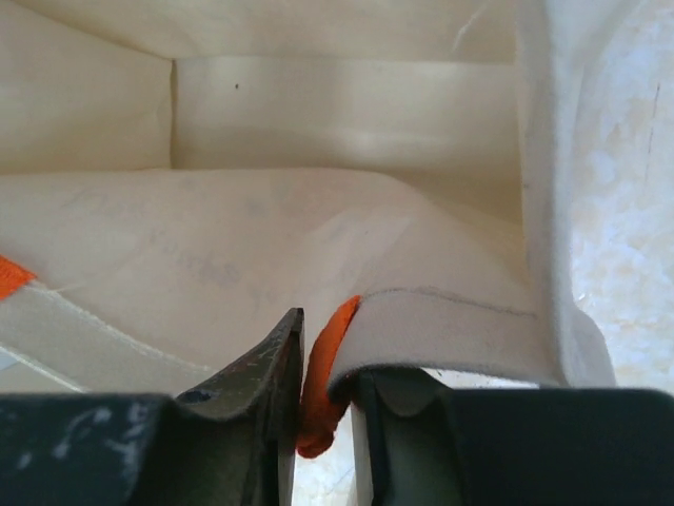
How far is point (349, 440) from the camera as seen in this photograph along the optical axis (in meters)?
0.391

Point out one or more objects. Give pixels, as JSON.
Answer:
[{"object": "orange handle", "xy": [321, 390]}]

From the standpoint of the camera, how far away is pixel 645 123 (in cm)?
28.6

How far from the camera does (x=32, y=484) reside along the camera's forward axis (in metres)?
0.030

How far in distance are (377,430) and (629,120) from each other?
1.065 feet

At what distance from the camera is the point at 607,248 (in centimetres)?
30.8

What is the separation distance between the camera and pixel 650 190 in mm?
293

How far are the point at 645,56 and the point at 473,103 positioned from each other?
0.117 meters

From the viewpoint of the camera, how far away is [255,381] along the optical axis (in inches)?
3.27

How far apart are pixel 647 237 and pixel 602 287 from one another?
4.7 centimetres

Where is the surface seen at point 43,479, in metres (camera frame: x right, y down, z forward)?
(-0.021, 0.016, 0.030)

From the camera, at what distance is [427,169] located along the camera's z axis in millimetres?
311

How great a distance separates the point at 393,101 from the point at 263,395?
0.262 meters

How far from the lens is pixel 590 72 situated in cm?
28.6

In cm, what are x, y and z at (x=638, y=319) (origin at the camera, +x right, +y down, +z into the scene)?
(23.2, 4.9, 31.3)

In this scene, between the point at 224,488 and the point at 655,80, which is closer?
the point at 224,488

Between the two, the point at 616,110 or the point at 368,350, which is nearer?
the point at 368,350

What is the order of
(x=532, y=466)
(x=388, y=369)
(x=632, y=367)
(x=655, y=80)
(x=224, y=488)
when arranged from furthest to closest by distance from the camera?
(x=632, y=367)
(x=655, y=80)
(x=388, y=369)
(x=224, y=488)
(x=532, y=466)
